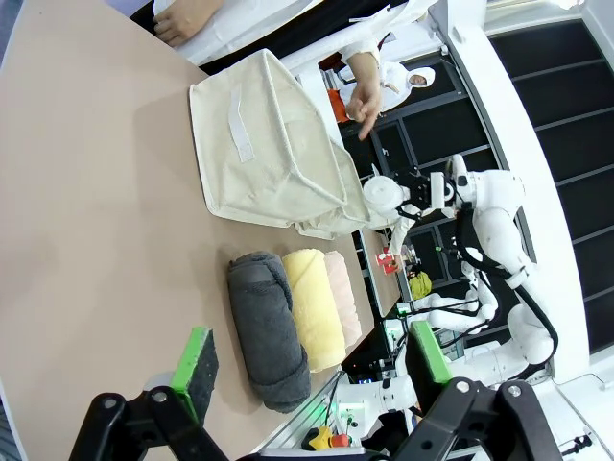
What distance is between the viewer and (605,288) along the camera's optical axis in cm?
318.5

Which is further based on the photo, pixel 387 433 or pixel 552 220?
pixel 552 220

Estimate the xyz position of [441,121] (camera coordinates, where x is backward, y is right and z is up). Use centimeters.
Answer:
(-423.5, 180.1, 152.2)

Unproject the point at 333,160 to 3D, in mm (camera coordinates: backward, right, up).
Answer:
(-694, 55, 152)

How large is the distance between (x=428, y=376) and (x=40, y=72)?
0.38 meters

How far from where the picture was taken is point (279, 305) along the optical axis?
427mm

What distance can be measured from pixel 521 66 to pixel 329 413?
460.7 centimetres

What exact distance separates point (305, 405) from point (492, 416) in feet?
2.85

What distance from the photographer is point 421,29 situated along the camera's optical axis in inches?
155.71

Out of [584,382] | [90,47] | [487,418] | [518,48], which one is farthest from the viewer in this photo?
[518,48]

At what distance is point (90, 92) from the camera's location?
296mm

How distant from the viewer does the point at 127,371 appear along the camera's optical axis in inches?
10.22

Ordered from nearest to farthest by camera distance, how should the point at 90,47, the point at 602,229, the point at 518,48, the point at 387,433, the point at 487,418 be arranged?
the point at 487,418
the point at 90,47
the point at 387,433
the point at 602,229
the point at 518,48

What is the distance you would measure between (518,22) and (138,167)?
5.02m

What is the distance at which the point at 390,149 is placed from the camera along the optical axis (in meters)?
4.53

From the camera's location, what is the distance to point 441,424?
0.08 metres

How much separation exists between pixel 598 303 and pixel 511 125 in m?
2.52

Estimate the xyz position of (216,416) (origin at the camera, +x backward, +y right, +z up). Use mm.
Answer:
(-344, -100, -200)

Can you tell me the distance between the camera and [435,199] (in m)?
0.70

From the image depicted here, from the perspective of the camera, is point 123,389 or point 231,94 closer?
point 123,389

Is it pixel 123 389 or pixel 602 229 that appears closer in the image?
pixel 123 389

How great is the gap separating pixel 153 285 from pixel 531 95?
15.507 feet

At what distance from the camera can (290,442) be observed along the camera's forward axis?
28.58 inches
